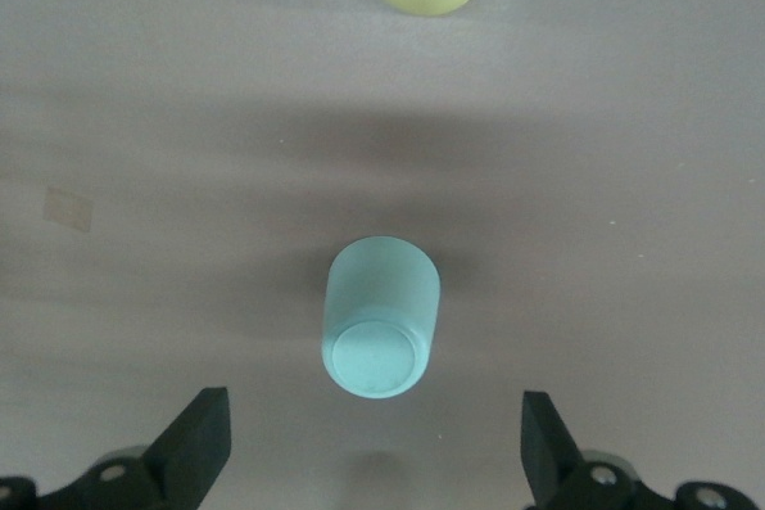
In the pointing direction, the distance still to close between the jaws and the blue cup located at x=383, y=280 is 0.12 m.
